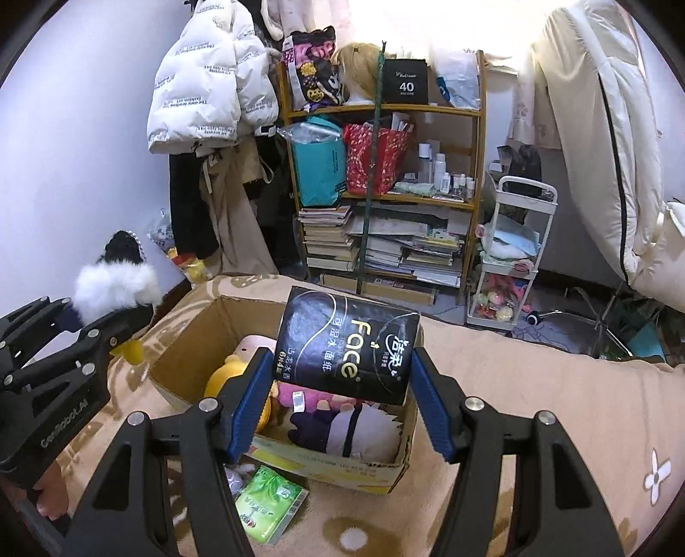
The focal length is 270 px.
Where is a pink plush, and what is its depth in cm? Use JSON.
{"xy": [312, 397], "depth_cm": 25.2}
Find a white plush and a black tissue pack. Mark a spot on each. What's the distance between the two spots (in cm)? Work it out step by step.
White plush: pixel (127, 291), depth ≈ 10.8 cm
Black tissue pack: pixel (338, 345), depth ≈ 11.6 cm
Difference across the image ≈ 11.7 cm
Depth difference = 11.6 - 10.8 = 0.8 cm
Total distance = sqrt(difference across the image^2 + depth difference^2) = sqrt(11.7^2 + 0.8^2) = 11.7 cm
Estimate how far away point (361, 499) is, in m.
0.199
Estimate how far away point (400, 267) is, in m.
1.036
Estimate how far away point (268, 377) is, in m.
0.106
